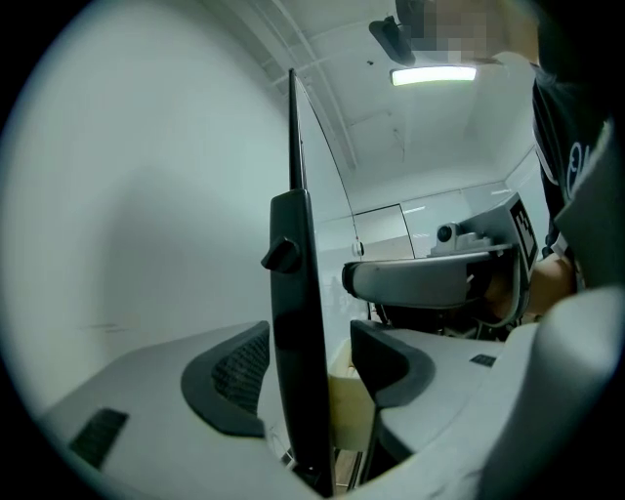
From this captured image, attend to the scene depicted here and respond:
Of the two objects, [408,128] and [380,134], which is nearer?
[408,128]

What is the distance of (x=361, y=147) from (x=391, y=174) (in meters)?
0.709

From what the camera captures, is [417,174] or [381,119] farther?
[417,174]

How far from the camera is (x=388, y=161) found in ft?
7.677

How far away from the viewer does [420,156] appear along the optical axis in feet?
6.835

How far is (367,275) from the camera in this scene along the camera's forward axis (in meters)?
0.089

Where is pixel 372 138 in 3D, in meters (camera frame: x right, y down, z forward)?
(1.024, -1.920, 2.062)

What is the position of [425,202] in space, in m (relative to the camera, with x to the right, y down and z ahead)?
(1.860, -0.787, 2.028)

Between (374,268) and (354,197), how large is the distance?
2743 mm

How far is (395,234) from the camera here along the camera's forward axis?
2.274 metres

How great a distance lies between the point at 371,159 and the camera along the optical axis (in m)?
2.473

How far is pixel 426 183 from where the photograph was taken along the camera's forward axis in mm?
2032

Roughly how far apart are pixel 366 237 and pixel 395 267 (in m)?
2.577

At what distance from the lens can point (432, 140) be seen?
193.3 centimetres

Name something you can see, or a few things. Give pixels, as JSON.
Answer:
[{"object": "knob", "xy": [281, 255]}, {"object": "beige tray", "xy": [342, 410]}, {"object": "post", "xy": [293, 322]}]

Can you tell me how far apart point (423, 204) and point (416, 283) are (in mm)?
2753

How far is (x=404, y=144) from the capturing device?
194.4 cm
